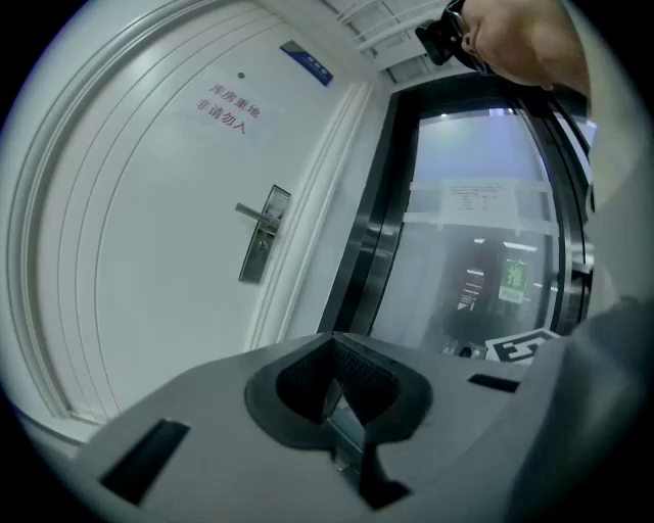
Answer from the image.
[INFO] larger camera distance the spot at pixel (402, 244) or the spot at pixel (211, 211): The spot at pixel (402, 244)
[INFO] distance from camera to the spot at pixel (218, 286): 400 mm
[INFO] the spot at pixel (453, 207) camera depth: 515 mm
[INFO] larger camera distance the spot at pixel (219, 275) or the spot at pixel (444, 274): The spot at pixel (444, 274)
